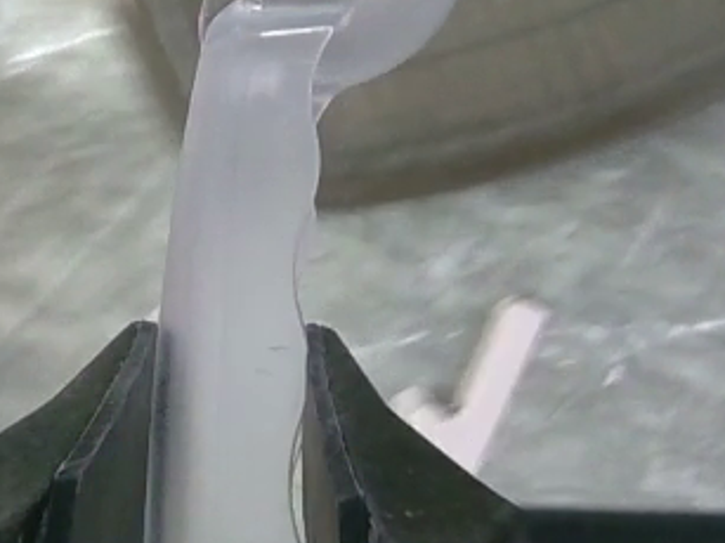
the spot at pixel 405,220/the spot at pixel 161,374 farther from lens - The spot at pixel 405,220
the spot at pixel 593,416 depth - 41.0 cm
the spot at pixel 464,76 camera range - 30.1 cm
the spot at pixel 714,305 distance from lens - 40.8 cm
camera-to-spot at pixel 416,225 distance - 38.5 cm
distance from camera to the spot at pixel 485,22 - 30.0 cm
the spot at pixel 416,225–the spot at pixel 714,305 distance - 13.2 cm
